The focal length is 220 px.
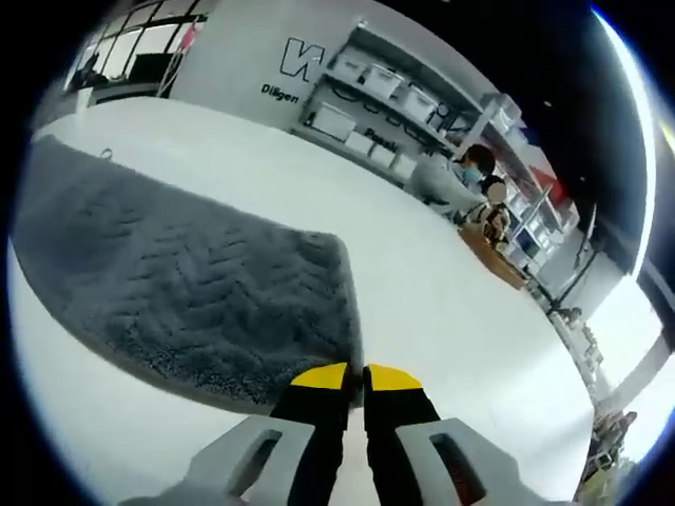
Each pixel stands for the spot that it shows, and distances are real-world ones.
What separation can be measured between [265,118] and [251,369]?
263.1 centimetres

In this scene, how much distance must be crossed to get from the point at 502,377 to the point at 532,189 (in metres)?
3.568

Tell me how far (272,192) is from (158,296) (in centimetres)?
22.6

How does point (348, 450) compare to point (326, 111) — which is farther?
point (326, 111)

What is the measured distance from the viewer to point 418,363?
177 millimetres

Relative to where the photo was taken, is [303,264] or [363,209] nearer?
[303,264]

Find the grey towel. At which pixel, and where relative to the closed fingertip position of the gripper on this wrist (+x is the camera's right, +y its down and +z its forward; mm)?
(200, 295), offset (-102, -36, -13)

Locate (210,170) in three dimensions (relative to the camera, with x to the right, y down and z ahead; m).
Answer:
(-0.195, -0.132, 0.250)

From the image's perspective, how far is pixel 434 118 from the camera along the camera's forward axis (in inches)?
83.19

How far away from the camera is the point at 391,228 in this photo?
1.408 ft

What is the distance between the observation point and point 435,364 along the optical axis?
187 millimetres

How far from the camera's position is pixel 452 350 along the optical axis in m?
0.218

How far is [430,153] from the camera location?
2.360 m

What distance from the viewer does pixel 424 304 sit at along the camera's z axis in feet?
0.871

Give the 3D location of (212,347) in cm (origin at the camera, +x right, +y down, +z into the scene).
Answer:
(-7.4, 4.5, 9.8)

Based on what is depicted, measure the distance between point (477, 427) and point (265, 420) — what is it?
0.187 metres

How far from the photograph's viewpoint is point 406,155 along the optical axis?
2.096 m

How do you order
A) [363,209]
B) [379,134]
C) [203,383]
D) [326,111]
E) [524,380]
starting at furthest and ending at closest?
1. [379,134]
2. [326,111]
3. [363,209]
4. [524,380]
5. [203,383]
